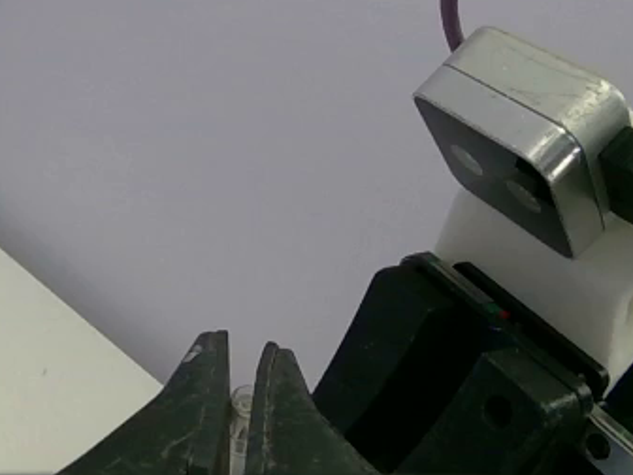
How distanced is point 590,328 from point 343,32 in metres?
0.628

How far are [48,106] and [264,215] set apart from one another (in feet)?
0.982

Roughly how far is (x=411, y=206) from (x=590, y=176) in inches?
23.84

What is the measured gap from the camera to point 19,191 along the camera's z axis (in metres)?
0.888

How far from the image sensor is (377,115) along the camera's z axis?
0.753 meters

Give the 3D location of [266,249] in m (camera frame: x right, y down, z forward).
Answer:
(-0.055, 0.014, 0.801)

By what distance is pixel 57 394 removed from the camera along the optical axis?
67.2 cm

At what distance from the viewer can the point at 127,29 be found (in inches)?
32.52

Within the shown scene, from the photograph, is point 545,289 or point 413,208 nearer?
point 545,289

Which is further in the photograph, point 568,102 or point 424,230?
point 424,230

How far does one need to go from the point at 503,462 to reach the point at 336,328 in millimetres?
633

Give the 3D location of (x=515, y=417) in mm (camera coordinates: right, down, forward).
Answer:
(42, 38, 156)

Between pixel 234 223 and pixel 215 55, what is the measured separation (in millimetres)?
180

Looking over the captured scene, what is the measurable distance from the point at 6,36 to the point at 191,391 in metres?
0.878

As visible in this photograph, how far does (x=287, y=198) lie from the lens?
0.789 metres

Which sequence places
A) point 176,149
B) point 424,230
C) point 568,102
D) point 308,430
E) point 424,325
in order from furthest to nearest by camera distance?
1. point 176,149
2. point 424,230
3. point 424,325
4. point 568,102
5. point 308,430

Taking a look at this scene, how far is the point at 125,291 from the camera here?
33.74 inches

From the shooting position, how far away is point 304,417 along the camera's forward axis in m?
0.101

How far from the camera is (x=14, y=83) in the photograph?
34.49 inches

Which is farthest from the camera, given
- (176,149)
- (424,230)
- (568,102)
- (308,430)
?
(176,149)

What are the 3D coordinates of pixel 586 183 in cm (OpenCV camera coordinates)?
(5.3, -1.0, 15.0)

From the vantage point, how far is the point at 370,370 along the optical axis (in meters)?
0.182
